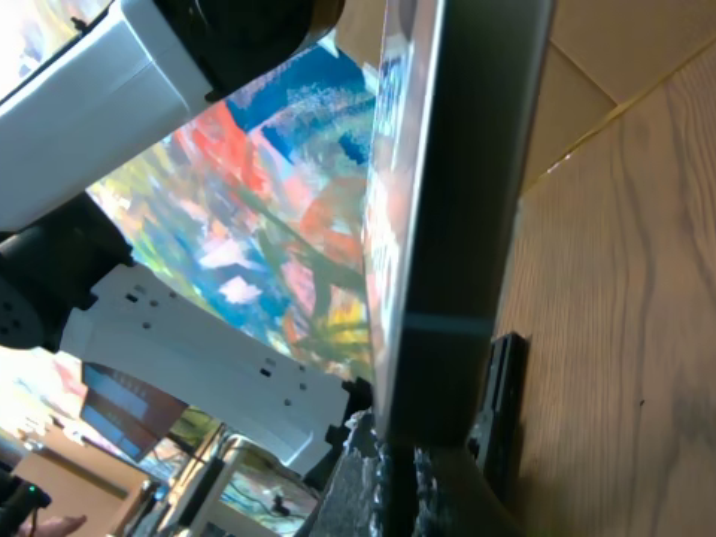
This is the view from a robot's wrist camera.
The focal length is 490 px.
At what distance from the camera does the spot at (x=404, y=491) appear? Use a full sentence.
The spot at (x=404, y=491) sits 6.7 cm from the camera.
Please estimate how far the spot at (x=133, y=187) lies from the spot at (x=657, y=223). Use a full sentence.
A string stretched from the spot at (x=133, y=187) to the spot at (x=657, y=223) would measure 113.3 cm.
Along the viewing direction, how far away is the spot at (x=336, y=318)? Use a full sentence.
Relative to the camera, the spot at (x=336, y=318) sits at a depth of 127.7 cm.
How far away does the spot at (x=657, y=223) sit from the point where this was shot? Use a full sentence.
The range from the camera to the spot at (x=657, y=223) is 45.4 cm.
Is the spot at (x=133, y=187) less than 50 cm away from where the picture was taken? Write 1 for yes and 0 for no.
0
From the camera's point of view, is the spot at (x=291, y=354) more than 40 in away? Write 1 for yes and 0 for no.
1
